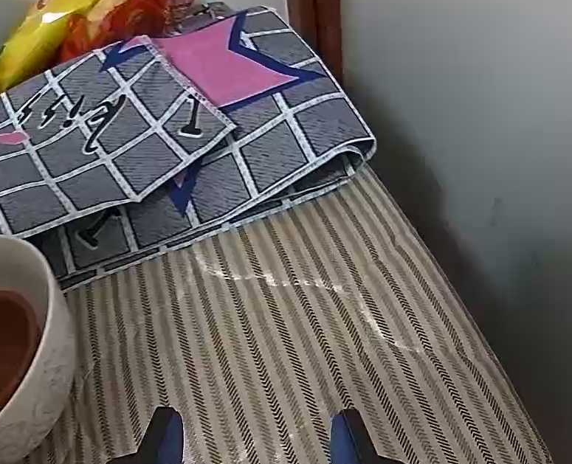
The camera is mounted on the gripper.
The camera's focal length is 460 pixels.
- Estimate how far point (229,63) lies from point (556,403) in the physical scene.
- That's roughly 0.374 meters.
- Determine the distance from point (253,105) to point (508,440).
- About 0.240 meters apart.
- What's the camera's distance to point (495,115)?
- 0.322 meters, roughly.
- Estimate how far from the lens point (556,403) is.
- Estimated at 0.322 meters.
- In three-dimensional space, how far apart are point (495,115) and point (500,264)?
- 0.133 meters or so.
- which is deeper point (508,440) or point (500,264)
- Probably point (500,264).
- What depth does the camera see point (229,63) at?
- About 0.298 meters.
